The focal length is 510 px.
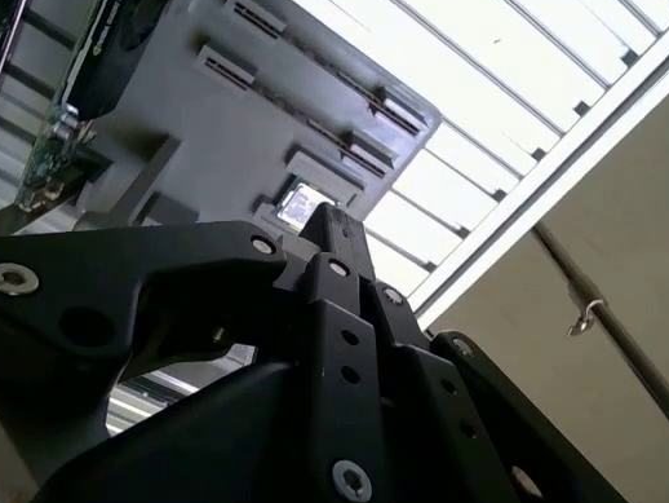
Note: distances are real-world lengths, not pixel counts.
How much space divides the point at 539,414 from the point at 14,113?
14.96 inches

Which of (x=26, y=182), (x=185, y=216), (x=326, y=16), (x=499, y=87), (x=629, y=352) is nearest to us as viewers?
(x=26, y=182)

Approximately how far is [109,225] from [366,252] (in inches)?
6.04

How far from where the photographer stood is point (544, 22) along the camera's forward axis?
12.78 inches

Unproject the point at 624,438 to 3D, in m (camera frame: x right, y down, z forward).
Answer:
(1.042, 0.674, 1.867)

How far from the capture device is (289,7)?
31.0 cm

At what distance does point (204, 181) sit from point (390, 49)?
15.7 cm

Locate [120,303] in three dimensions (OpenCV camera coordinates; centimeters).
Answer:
(-3.2, 0.8, 7.5)

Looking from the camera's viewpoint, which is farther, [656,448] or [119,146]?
[656,448]

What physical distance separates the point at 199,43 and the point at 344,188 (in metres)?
0.134

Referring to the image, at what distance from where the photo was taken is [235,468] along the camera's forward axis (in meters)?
0.065

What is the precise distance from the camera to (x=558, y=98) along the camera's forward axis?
1.155 ft

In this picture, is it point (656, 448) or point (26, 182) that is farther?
point (656, 448)

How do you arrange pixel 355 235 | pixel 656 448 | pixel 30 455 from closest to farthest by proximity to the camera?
pixel 30 455 < pixel 355 235 < pixel 656 448

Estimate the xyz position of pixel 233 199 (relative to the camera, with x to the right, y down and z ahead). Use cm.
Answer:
(-7.5, -3.8, 37.6)

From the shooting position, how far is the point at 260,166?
363 millimetres

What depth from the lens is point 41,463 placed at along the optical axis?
6.0 cm

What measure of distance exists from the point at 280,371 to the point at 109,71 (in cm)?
24.6

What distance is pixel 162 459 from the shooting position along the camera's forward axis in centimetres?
6.1

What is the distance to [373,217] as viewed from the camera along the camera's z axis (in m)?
0.396

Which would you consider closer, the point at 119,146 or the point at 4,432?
the point at 4,432

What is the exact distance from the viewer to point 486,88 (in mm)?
346

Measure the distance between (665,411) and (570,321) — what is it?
1.191 metres
